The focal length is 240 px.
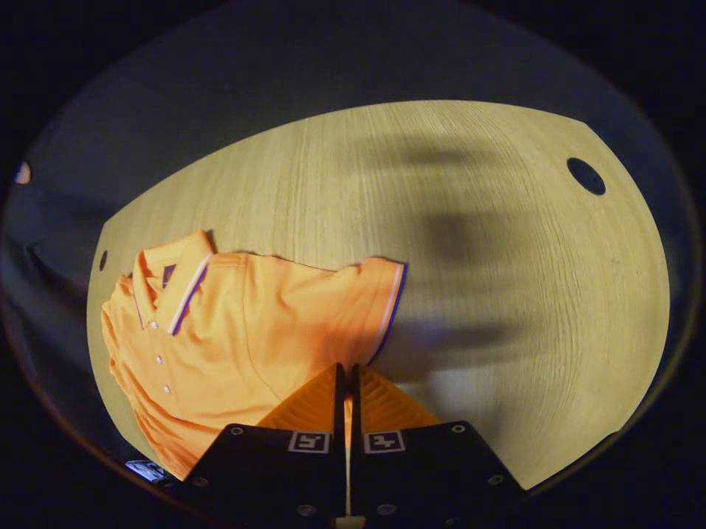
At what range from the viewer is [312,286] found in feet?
0.542

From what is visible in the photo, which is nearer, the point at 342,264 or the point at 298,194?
the point at 342,264

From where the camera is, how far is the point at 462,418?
0.369 feet

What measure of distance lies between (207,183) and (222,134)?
8.2 centimetres

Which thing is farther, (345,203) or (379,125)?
(379,125)

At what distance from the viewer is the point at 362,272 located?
6.29 inches

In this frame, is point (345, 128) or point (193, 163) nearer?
point (345, 128)

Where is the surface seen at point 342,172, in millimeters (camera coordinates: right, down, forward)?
(-8, -90, 188)

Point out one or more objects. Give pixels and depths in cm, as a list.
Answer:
- wooden table (460, 184): 15.9 cm
- orange polo shirt (223, 338): 16.7 cm
- striped collar (184, 286): 18.5 cm

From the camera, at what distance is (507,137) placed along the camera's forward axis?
162 millimetres

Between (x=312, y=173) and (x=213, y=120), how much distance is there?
17.7 cm

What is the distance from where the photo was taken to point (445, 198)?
15.9cm

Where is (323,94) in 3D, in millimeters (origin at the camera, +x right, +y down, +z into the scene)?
(-30, -214, 193)

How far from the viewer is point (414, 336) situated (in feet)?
0.457

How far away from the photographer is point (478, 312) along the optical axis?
0.132m

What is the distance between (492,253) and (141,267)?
15.03 inches

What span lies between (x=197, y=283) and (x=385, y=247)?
174 mm

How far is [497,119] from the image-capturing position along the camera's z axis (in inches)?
6.76
